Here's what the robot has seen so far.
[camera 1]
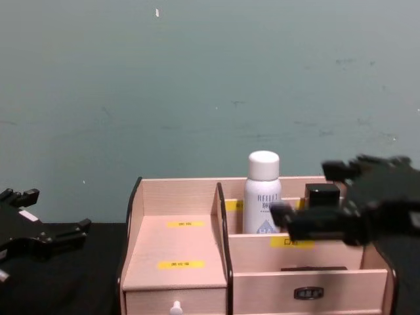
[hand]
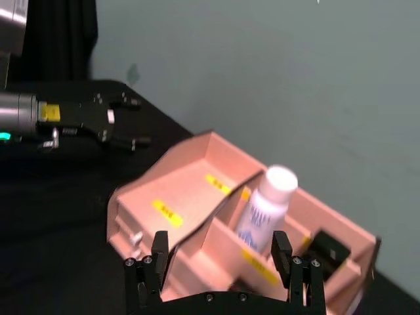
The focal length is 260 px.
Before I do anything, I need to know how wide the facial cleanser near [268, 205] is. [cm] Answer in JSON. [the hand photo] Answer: {"estimate_cm": 4.1}
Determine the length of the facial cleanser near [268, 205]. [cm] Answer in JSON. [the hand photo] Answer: {"estimate_cm": 9.9}
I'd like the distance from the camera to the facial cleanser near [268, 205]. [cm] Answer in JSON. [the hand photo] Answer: {"estimate_cm": 26.8}
